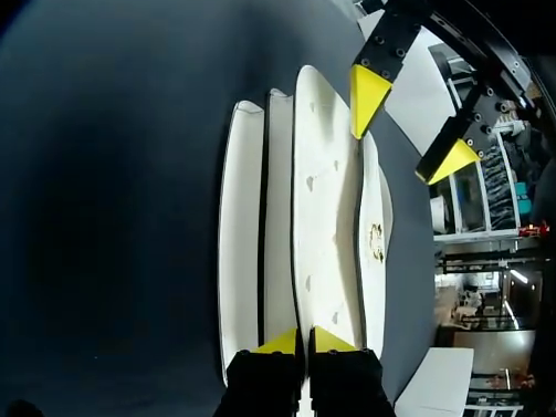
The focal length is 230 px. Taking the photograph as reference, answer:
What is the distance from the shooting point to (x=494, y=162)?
164.2cm

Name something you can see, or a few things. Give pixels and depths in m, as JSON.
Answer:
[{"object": "bag", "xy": [320, 209], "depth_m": 0.118}]

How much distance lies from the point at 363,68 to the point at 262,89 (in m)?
0.107

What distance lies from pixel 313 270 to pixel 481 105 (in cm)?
14.8

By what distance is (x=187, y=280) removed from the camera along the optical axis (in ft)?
0.399

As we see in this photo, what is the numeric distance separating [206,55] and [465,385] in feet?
2.185

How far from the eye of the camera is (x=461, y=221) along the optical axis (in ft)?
6.239

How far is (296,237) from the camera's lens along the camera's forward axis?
0.100 metres

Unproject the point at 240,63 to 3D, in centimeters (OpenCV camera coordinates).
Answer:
(-3.6, -12.8, 17.5)

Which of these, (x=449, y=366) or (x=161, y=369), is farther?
(x=449, y=366)

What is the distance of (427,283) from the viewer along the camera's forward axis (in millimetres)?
469

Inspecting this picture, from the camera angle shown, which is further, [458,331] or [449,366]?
[458,331]

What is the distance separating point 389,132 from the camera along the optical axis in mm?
405

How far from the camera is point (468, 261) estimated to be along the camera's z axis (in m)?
1.849

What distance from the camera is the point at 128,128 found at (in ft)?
0.363

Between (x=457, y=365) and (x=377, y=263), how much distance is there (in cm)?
52.8

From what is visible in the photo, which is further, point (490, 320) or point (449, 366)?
point (490, 320)

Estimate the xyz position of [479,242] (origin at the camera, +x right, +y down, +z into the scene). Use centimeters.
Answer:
(214.1, 28.9, 180.4)
